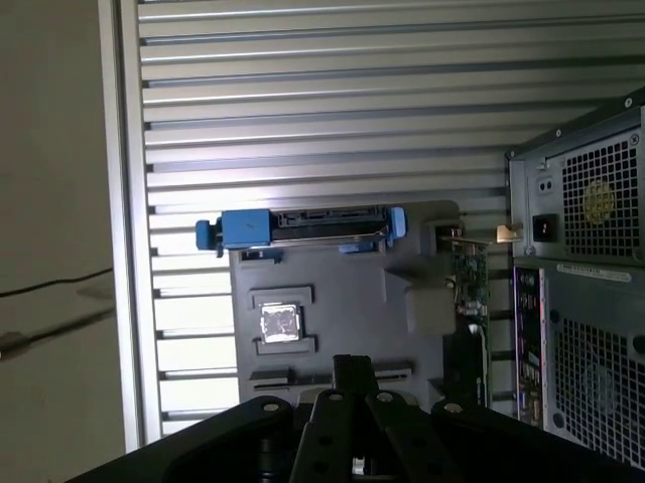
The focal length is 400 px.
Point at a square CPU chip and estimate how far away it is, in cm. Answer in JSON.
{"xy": [280, 317], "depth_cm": 35.9}
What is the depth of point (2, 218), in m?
1.175
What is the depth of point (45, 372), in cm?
119.4
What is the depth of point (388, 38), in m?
0.372
